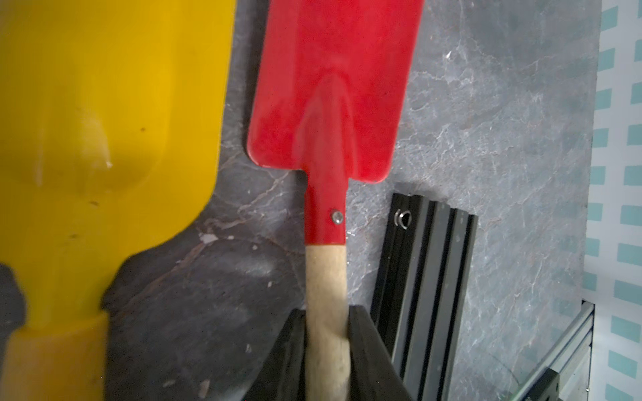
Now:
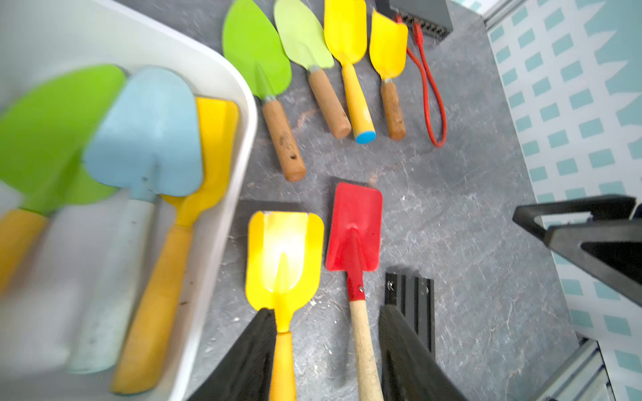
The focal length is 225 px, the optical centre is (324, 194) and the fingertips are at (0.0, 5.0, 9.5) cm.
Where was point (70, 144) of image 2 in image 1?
out of view
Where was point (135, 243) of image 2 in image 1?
out of view
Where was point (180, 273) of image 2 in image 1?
out of view
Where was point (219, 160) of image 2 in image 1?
out of view
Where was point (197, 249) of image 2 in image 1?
out of view
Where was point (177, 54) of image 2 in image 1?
out of view
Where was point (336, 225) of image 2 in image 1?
[286, 45]
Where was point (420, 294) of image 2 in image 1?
[455, 240]
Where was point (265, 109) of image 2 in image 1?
out of view
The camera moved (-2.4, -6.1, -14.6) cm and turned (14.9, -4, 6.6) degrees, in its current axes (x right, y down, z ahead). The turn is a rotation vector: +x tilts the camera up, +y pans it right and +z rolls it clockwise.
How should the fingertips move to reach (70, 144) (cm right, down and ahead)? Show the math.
Same point in image 1: out of view, so can't triangulate
Depth ≈ 16.1 cm
Right of the camera ≈ -18.3 cm
Down from the camera ≈ -3.3 cm
Offset = (right, down, depth) - fingertips = (-18.3, -3.3, 16.1) - (0.0, 5.0, 9.5) = (-18.3, -8.3, 6.6) cm
Between the fingers? no
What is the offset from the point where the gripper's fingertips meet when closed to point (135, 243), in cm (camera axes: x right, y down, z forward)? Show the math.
Same point in image 1: out of view, so can't triangulate
Depth ≈ 16.0 cm
Right of the camera ≈ -13.5 cm
Down from the camera ≈ 3.3 cm
Offset = (right, down, depth) - fingertips = (-13.5, 3.3, 16.0) - (0.0, 5.0, 9.5) = (-13.5, -1.7, 6.5) cm
Between the fingers? no
